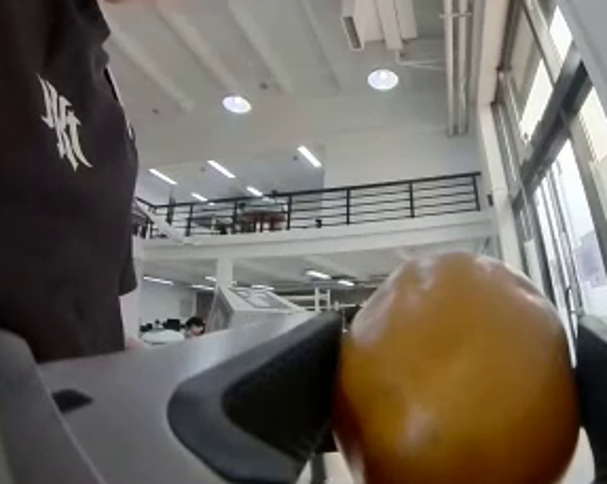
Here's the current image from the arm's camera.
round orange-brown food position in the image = [453, 381]
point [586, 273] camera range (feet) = 6.5
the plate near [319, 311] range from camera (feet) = Not in view
